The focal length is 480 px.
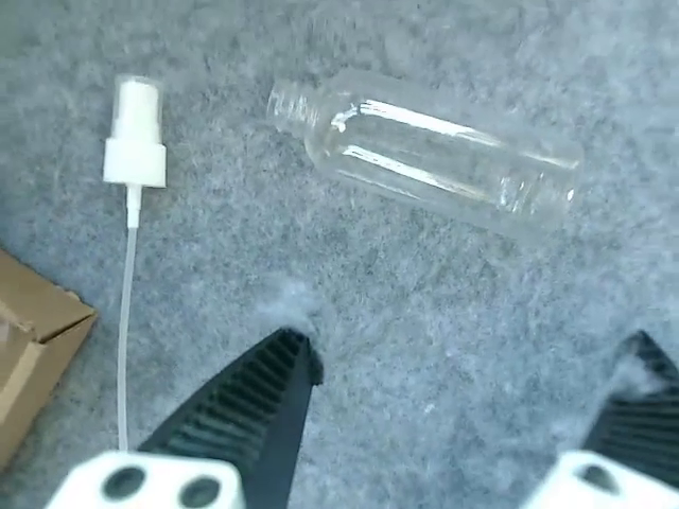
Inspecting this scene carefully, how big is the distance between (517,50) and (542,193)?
0.191 ft

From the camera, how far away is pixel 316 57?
19.3 centimetres

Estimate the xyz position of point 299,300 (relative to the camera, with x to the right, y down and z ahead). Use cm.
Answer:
(-1.7, 2.1, 20.9)

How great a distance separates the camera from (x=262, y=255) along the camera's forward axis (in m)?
0.21

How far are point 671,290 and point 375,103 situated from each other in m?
0.15

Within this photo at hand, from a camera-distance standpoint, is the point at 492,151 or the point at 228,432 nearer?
the point at 228,432

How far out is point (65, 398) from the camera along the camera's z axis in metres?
0.22

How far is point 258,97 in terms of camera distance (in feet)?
0.64

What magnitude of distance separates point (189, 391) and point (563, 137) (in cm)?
19.4

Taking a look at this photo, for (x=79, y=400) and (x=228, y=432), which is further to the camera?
(x=79, y=400)

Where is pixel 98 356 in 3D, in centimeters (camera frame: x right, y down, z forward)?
(-10.7, 4.6, 21.4)

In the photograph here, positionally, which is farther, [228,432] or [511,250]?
[511,250]

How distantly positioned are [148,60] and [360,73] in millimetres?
86

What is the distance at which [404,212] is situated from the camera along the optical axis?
0.20 meters

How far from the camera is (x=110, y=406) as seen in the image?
0.713 ft

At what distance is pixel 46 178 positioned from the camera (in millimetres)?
203

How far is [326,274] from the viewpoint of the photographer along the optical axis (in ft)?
0.68

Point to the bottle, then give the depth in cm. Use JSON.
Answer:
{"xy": [424, 159], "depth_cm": 19.8}
